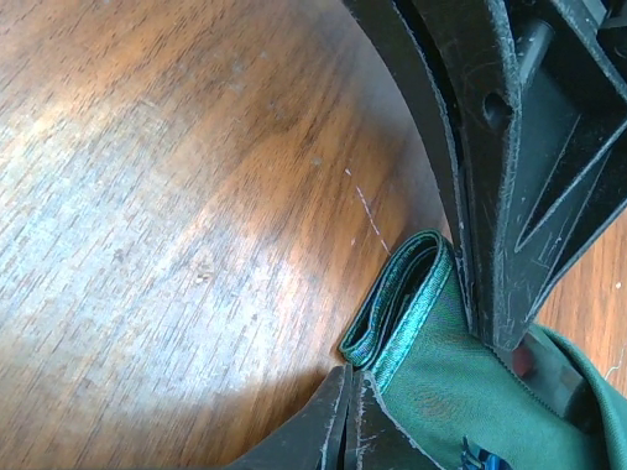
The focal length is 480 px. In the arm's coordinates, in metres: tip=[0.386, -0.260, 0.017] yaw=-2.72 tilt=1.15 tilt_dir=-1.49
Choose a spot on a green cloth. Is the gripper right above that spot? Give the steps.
Green cloth: pixel (447, 390)
Where the gripper would land: (339, 381)
Gap right in the picture ~ 0.039 m
Gap up in the picture ~ -0.002 m
Picture right, in the arm's axes = (cos(yaw), sin(yaw)) = (cos(-2.72), sin(-2.72)) = (-0.912, -0.409)
Picture up, in the arm's axes = (-sin(yaw), cos(yaw)) = (0.409, -0.912)
Move = gap right * picture right + gap up * picture up = 0.039 * (-0.912, -0.409) + (-0.002) * (0.409, -0.912) = (-0.036, -0.014) m
New position = tip + move = (0.386, -0.260) + (-0.036, -0.014) = (0.350, -0.274) m
Distance to move = sqrt((-0.036)**2 + (-0.014)**2) = 0.039 m
Lined up (within 0.02 m)? 0.039 >= 0.02, so no
